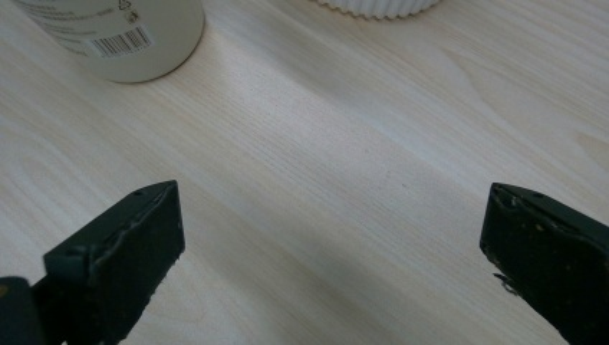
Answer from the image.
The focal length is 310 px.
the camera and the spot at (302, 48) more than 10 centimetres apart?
yes
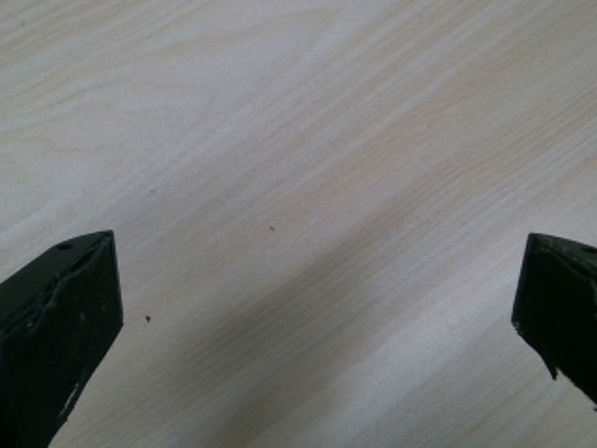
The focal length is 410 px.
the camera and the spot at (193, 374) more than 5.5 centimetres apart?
yes
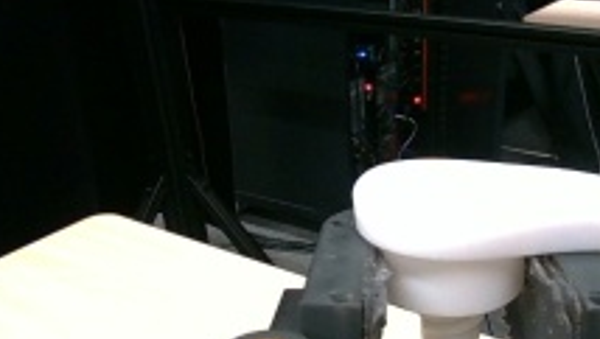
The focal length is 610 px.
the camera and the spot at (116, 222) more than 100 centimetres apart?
no
